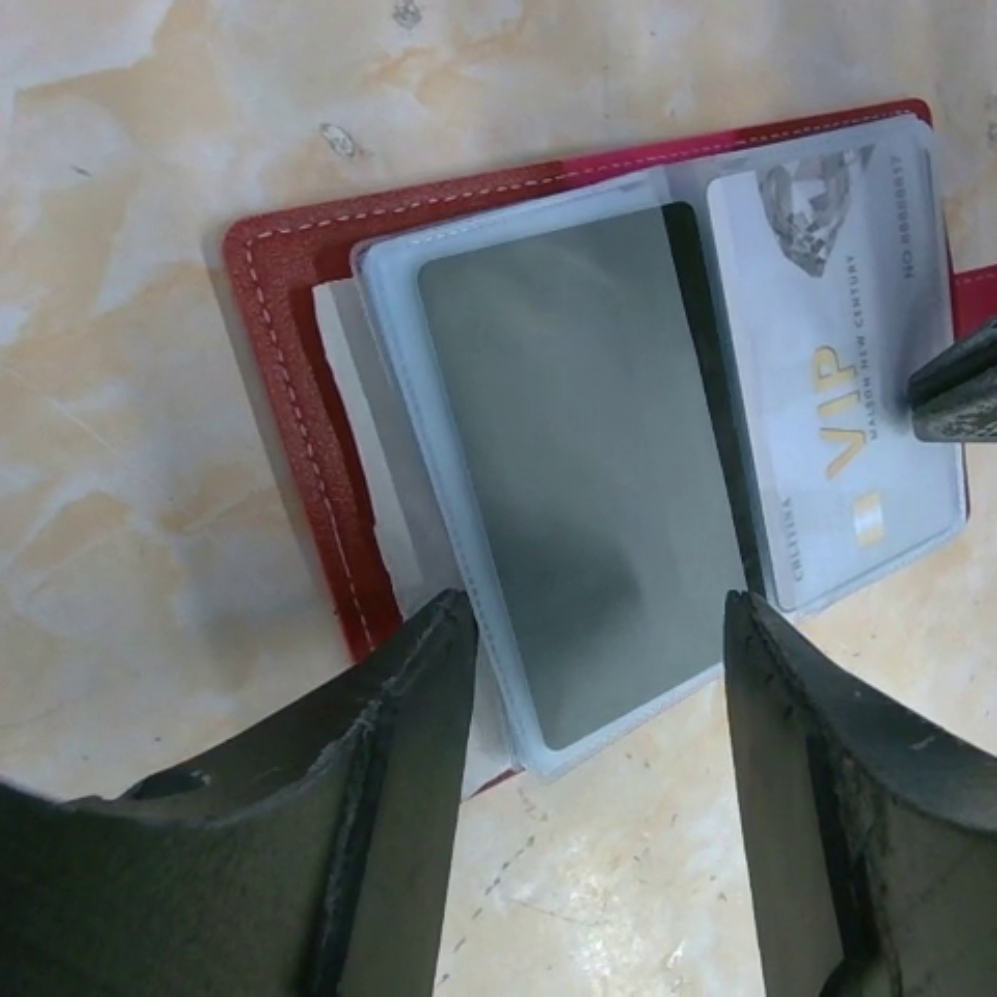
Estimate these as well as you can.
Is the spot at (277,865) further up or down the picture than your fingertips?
The spot at (277,865) is further down in the picture.
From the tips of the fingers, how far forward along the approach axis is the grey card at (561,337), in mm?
34 millimetres in the pointing direction.
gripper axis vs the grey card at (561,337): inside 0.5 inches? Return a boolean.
false
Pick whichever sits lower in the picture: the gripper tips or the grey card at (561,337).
The gripper tips are lower in the picture.
